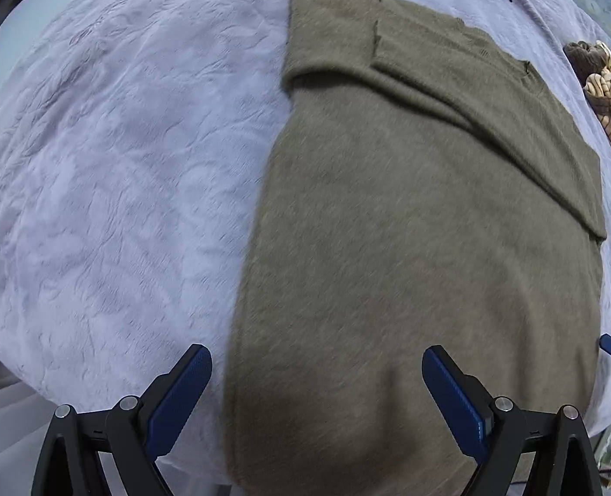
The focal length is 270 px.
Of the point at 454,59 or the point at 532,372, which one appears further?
the point at 454,59

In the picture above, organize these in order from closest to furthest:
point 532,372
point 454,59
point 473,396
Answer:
point 473,396 → point 532,372 → point 454,59

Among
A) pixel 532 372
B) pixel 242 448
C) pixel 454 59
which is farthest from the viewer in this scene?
pixel 454 59

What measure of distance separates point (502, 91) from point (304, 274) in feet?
0.92

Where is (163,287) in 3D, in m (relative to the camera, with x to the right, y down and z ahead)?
(-0.081, 0.021, 0.136)

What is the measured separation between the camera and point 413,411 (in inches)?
5.01

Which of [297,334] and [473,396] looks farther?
[297,334]

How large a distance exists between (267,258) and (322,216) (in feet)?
0.12

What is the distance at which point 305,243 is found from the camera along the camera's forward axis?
0.443ft

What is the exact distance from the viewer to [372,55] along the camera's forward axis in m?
0.16

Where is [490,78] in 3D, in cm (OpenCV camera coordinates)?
(18.9, -18.4, 18.7)

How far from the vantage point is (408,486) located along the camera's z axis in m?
0.12

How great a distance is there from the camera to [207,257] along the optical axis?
0.463 feet

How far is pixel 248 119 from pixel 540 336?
277 mm

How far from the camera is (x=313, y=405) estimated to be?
12.3 cm

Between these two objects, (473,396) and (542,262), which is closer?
(473,396)

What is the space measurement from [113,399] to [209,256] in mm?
119

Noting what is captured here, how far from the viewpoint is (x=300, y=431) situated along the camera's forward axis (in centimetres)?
12.1

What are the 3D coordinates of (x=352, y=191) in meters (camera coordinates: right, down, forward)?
(0.025, -0.031, 0.143)

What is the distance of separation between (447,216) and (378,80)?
106 millimetres

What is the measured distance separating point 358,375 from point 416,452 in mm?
78

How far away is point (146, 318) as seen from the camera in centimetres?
13.2

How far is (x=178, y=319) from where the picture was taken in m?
0.13
